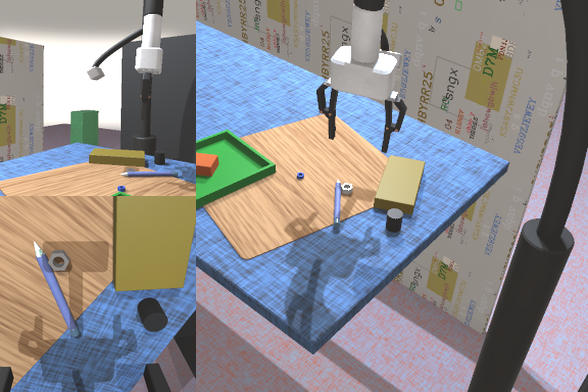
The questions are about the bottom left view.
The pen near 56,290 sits 118 mm from the gripper's fingertips.
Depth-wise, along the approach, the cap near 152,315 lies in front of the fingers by 92 mm.
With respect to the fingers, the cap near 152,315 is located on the right.
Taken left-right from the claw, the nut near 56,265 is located 23 mm to the left.
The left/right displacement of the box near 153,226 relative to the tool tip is 69 mm to the right.
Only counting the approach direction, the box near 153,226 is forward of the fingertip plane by 105 mm.
